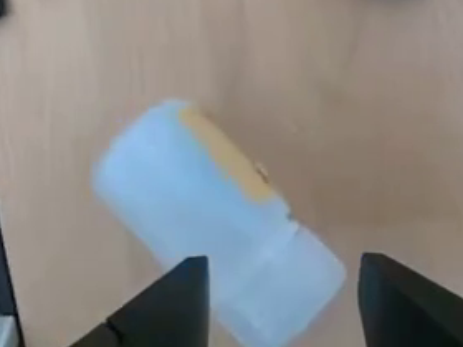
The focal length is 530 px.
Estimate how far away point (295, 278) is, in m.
0.120
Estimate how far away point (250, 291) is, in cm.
11.9
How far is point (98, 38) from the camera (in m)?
0.154
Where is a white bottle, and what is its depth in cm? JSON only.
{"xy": [182, 187], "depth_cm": 11.8}
